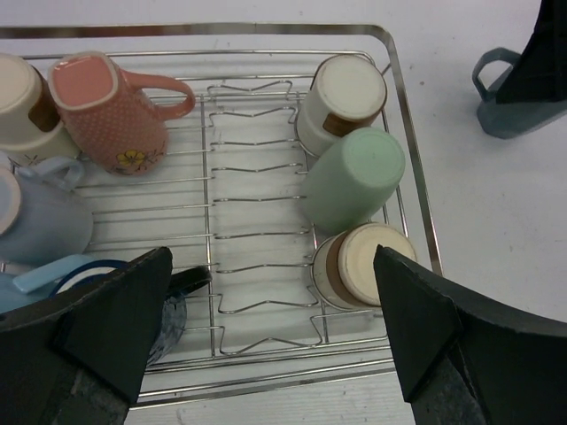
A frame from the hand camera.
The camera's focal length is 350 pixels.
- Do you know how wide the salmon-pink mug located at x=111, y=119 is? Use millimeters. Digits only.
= 105
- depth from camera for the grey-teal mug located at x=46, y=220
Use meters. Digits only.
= 0.277
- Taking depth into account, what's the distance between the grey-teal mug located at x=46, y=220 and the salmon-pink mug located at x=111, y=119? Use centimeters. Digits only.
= 9.8
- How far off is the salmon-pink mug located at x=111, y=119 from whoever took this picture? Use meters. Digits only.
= 0.271
